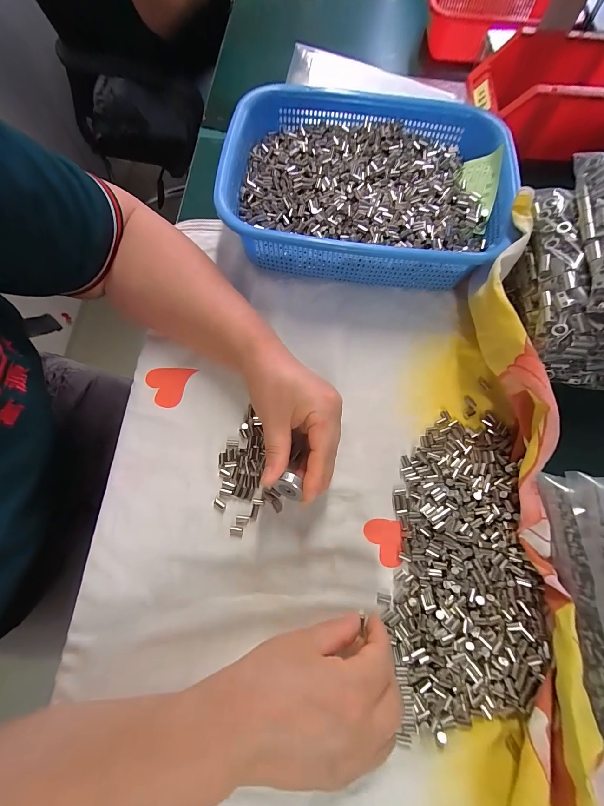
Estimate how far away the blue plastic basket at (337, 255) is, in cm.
34.0
